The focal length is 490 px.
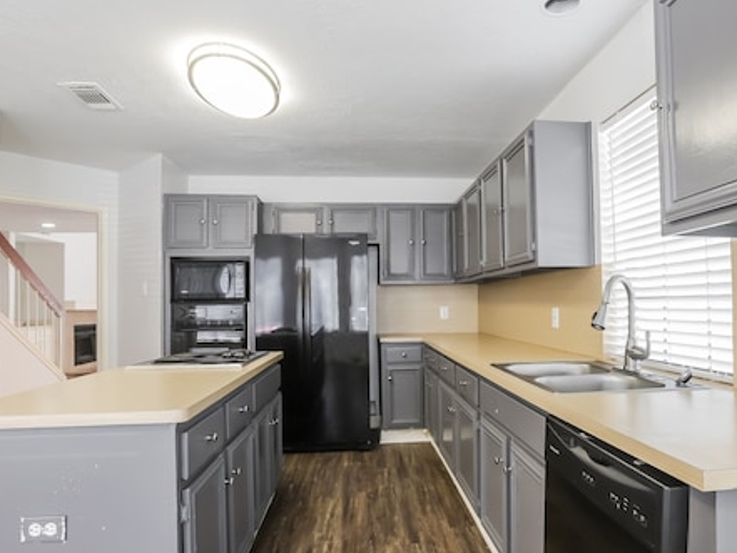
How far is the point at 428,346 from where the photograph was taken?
394 centimetres

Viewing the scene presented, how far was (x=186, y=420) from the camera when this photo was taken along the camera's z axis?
148 cm

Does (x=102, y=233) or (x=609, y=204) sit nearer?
(x=609, y=204)

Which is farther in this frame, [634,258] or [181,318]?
[181,318]

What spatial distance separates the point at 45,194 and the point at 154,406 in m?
3.67

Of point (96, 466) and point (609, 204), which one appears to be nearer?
point (96, 466)

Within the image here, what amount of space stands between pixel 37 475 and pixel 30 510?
0.10 meters

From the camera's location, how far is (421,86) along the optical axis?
280 centimetres

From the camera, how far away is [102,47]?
2557 millimetres

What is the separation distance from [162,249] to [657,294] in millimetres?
3771

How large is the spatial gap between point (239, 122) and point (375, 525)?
268cm

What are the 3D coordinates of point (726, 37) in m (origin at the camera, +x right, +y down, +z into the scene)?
(0.82, -0.55, 1.05)

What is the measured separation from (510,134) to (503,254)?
3.78 ft

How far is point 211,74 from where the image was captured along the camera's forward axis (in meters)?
2.45

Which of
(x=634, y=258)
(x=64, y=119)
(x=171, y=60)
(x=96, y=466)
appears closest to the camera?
(x=96, y=466)

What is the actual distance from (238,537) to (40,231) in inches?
352

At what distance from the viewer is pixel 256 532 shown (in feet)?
7.81

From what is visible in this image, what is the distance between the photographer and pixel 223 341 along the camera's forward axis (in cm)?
423

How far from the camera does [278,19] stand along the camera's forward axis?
7.28 feet

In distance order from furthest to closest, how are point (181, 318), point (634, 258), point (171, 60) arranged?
point (181, 318) → point (171, 60) → point (634, 258)

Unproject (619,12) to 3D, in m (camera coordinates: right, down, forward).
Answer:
(1.05, -1.10, 1.99)

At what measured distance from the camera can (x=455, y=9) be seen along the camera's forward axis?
2.06 metres

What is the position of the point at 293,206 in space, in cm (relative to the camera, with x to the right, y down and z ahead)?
(-65, -62, 458)
